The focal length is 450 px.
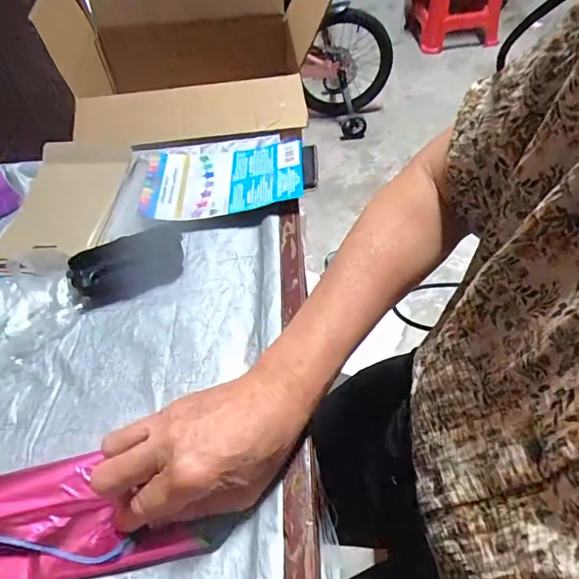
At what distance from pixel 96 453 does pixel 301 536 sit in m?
0.164

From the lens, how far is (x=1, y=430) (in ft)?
1.197

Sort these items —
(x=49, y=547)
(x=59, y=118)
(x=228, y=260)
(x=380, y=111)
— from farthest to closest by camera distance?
(x=380, y=111) > (x=59, y=118) > (x=228, y=260) > (x=49, y=547)

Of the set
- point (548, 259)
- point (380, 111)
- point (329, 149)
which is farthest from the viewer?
point (380, 111)

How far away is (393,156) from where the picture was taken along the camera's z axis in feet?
6.215

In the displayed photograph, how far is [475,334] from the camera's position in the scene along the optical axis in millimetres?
297

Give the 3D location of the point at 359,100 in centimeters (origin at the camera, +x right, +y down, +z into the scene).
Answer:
(33.6, -91.0, 214.3)

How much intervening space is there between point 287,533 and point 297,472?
38 millimetres

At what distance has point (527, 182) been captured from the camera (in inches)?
11.20

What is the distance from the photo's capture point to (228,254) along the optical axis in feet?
1.528

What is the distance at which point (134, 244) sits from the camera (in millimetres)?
461

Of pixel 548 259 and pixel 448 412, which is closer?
pixel 548 259

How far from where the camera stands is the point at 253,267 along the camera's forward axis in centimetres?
44.5

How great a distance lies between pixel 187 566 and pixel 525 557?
0.660 ft

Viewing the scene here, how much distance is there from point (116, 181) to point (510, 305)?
48.8 centimetres

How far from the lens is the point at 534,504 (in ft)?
0.797

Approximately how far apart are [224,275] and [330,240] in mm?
1068

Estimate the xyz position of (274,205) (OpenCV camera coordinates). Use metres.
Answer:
(-0.016, -0.090, 0.474)

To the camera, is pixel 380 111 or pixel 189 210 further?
pixel 380 111

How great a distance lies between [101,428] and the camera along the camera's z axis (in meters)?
0.357

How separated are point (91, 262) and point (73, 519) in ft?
0.790

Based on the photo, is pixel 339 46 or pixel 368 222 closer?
pixel 368 222

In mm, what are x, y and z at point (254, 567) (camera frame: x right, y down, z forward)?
(-22, 175, 279)
